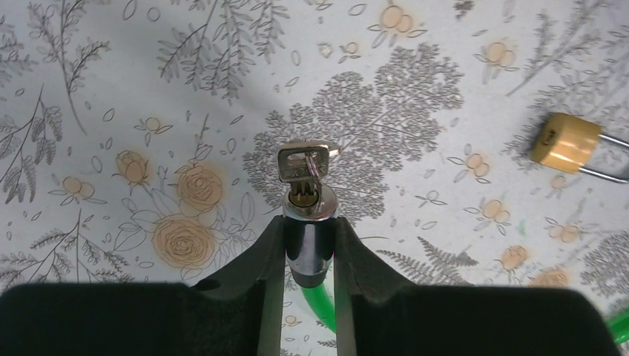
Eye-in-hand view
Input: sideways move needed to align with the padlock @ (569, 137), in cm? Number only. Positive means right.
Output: 14.1
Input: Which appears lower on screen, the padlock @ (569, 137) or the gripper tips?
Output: the gripper tips
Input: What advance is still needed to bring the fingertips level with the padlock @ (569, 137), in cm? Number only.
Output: 4.8
